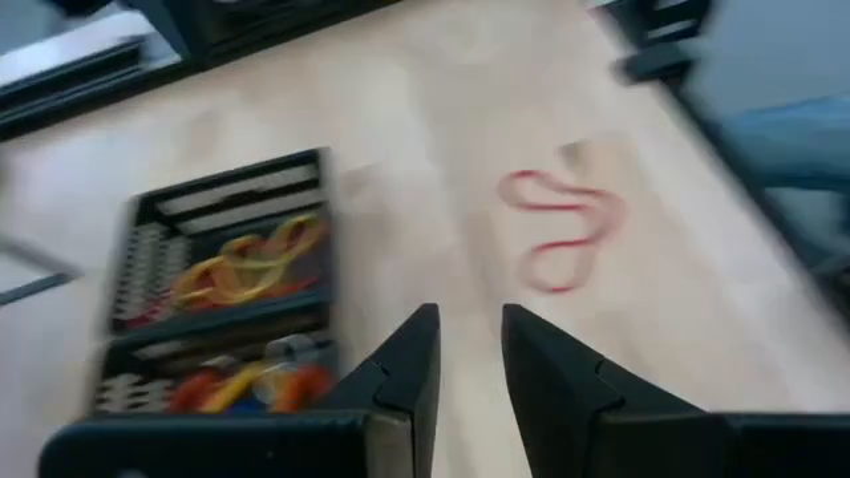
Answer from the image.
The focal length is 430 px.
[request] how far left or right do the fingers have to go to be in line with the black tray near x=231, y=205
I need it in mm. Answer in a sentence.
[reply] For the fingers to line up with the black tray near x=231, y=205, the hand should shift 162 millimetres to the left.
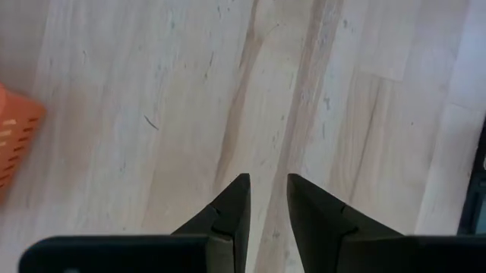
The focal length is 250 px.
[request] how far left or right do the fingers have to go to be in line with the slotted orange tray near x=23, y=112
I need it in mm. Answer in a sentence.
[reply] For the fingers to line up with the slotted orange tray near x=23, y=112, the hand should shift 148 millimetres to the left.
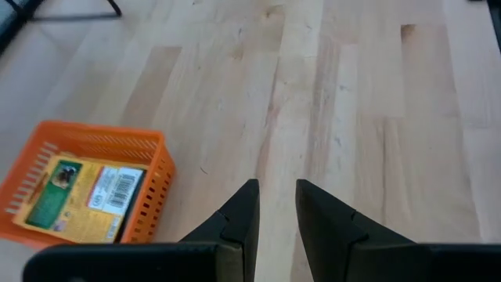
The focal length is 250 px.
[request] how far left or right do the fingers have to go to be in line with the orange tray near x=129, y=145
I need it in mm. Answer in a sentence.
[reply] For the fingers to line up with the orange tray near x=129, y=145, the hand should shift 133 millimetres to the left.
